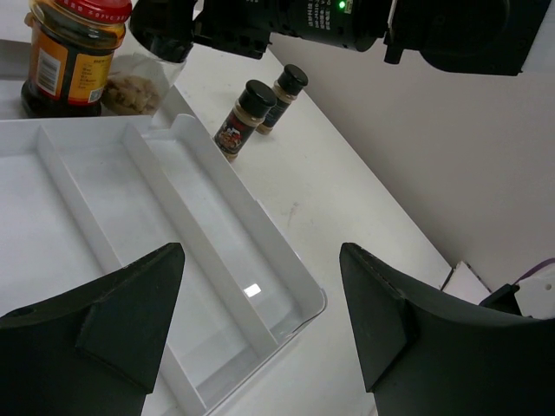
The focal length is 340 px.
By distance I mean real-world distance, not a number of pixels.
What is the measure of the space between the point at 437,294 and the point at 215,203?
31.6 centimetres

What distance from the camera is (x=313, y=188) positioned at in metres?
0.53

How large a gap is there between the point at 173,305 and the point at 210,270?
180 millimetres

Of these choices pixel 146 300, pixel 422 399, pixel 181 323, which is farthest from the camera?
pixel 181 323

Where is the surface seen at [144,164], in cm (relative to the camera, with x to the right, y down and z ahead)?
(-12.8, -4.9, 34.1)

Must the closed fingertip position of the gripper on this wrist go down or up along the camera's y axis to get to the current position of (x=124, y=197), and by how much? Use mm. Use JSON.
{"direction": "up", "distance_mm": 32}

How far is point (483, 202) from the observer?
24.71 inches

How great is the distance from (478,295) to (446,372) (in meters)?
0.68

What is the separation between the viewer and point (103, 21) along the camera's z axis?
0.25 metres

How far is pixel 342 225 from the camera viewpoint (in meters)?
0.51

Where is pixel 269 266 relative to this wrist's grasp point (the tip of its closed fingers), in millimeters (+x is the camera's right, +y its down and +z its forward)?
(3, 43, 224)

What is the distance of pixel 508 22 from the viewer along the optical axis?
0.18 metres

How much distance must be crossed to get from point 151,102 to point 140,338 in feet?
1.00

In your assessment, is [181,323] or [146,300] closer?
[146,300]

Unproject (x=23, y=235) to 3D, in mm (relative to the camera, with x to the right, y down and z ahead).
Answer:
(-186, 17, 252)

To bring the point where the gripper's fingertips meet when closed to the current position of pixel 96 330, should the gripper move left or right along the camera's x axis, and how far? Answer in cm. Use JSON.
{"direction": "left", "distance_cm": 3.5}

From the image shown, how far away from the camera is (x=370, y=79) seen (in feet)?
2.31

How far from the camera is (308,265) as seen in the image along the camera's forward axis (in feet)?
1.38

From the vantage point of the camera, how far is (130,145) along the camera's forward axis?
34.7 centimetres

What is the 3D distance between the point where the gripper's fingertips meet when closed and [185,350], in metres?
0.17

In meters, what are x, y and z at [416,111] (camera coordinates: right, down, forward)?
(0.287, -0.200, 0.662)

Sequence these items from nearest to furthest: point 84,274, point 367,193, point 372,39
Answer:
point 372,39
point 84,274
point 367,193

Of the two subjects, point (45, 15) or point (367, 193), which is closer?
point (45, 15)

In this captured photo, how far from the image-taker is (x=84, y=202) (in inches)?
10.41

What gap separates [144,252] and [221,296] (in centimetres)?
8.0

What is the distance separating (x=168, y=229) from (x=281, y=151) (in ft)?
0.87

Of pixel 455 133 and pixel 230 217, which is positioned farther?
pixel 455 133
